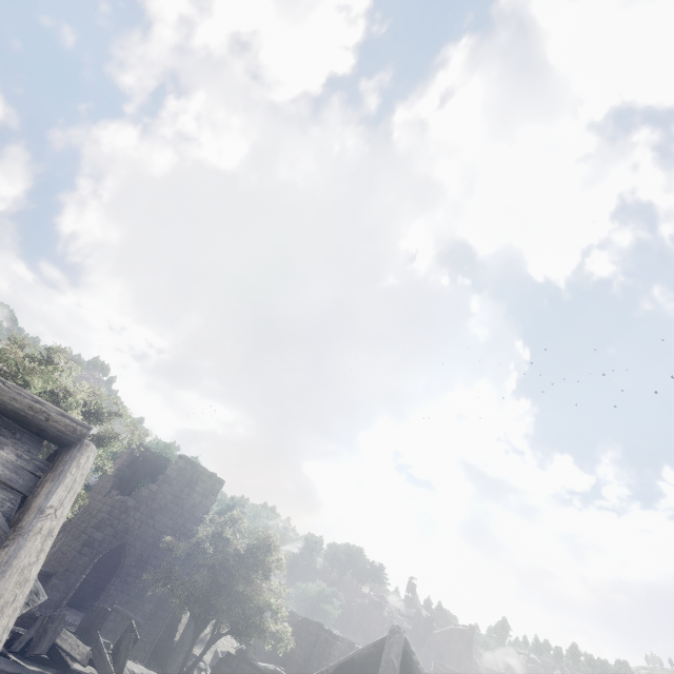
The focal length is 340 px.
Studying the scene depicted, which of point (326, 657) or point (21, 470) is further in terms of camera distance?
point (326, 657)

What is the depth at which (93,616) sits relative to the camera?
8.46 meters

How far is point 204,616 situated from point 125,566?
701 centimetres

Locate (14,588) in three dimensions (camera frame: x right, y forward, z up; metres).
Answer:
(-2.83, 2.96, -2.20)

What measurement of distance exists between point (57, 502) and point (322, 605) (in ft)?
316

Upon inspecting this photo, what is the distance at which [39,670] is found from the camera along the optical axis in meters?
6.40

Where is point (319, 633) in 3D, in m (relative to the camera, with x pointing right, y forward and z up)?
(-1.24, 24.00, -21.11)

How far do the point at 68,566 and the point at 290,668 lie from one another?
1641cm

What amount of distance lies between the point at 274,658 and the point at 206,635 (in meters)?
14.3

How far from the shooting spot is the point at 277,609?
57.2 ft

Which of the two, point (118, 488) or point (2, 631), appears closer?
point (2, 631)

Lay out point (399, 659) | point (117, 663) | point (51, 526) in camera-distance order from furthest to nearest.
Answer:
1. point (399, 659)
2. point (117, 663)
3. point (51, 526)

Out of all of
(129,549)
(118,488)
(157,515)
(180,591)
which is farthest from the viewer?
(118,488)

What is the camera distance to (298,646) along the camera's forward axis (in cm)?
2420

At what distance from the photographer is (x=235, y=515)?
61.4ft

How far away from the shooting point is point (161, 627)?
21.7 metres

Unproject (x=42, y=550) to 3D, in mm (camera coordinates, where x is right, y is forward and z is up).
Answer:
(-3006, 3441, -2178)

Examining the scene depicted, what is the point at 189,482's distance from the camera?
77.8 ft

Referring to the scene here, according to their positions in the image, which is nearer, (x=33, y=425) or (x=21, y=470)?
(x=21, y=470)

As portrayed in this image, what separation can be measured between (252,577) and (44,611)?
10.8m

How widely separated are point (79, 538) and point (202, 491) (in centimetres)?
709

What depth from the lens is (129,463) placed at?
2455cm

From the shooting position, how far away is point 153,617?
846 inches
